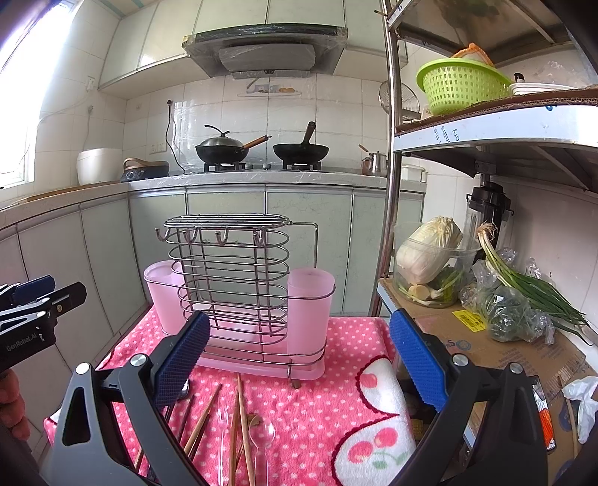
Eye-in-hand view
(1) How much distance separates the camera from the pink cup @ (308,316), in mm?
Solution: 288
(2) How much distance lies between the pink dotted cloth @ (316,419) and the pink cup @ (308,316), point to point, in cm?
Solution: 14.6
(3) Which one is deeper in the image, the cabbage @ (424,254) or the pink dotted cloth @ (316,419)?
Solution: cabbage
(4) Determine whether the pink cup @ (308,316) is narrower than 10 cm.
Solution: Yes.
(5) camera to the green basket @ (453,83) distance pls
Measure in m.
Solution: 0.232
